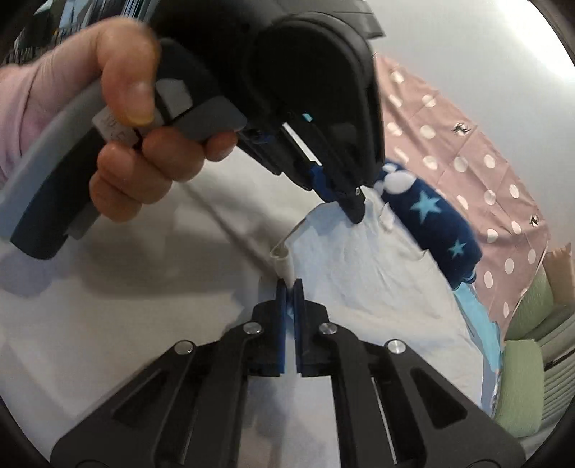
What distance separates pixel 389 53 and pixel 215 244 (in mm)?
1310

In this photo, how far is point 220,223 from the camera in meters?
0.147

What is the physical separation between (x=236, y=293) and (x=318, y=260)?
0.218 ft

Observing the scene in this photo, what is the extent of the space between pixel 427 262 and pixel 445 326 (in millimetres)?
95

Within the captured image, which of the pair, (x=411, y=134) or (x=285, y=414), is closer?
(x=285, y=414)

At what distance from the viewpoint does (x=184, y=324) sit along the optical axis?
0.319 feet

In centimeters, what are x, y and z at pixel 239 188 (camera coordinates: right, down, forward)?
(-3.9, -3.3, 17.6)

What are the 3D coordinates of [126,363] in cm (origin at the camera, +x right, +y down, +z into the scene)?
(-7.5, 6.3, 6.9)

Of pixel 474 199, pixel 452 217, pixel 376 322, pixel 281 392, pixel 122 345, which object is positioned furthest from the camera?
pixel 474 199

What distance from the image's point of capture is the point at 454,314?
8.54 inches

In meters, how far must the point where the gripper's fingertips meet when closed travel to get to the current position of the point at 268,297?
0.014

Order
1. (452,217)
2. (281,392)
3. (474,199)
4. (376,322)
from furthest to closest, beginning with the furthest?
(474,199), (452,217), (376,322), (281,392)

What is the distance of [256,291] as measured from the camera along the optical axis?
0.427 ft

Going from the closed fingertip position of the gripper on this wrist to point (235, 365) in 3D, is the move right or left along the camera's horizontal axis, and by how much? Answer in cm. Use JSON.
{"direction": "left", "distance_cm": 1.8}

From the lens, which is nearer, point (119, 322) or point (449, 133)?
point (119, 322)

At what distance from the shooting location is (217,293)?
117 mm

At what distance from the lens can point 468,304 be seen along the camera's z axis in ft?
1.377

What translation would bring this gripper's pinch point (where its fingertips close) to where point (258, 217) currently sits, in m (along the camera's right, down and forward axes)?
(-0.023, -0.045, 0.038)

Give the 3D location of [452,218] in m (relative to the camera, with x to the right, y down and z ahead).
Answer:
(0.266, -0.017, 0.283)

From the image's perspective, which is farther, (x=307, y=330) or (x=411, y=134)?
(x=411, y=134)

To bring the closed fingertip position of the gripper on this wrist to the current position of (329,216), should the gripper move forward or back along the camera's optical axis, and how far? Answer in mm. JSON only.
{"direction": "forward", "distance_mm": 38}

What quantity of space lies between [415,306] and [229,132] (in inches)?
8.91

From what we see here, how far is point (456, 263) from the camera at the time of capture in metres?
0.256

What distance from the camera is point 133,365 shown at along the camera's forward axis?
0.229 ft

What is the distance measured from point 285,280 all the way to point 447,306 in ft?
0.797

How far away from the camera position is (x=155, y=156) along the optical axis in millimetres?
68

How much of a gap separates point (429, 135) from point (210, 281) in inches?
38.96
